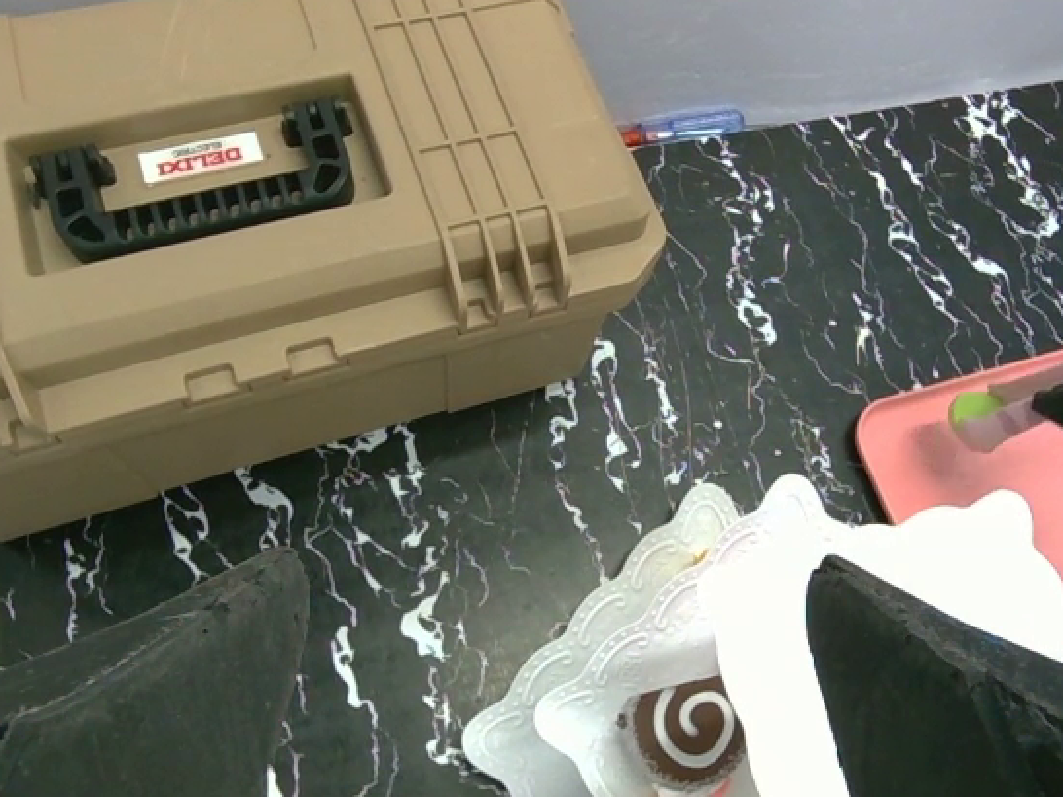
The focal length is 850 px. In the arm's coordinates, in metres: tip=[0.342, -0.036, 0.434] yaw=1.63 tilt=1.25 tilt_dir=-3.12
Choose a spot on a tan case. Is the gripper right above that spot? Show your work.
Tan case: pixel (63, 336)
Where the gripper would land: (475, 724)
Error right in the image ≈ -0.195 m
Error up in the image ≈ 0.147 m
Image right, in the arm's axes = (cos(yaw), sin(yaw)) = (cos(1.63), sin(1.63)) = (-0.059, 0.998)
Image up, in the arm's axes = (-sin(yaw), cos(yaw)) = (-0.998, -0.059)
Move = error right × image right + error up × image up = -0.195 × (-0.059, 0.998) + 0.147 × (-0.998, -0.059) = (-0.135, -0.203) m
New position = tip + move = (0.342, -0.036) + (-0.135, -0.203) = (0.207, -0.239) m
Length of the move = √((-0.135)² + (-0.203)²) = 0.244 m
Lined up (within 0.02 m)? 0.244 ≥ 0.02, so no
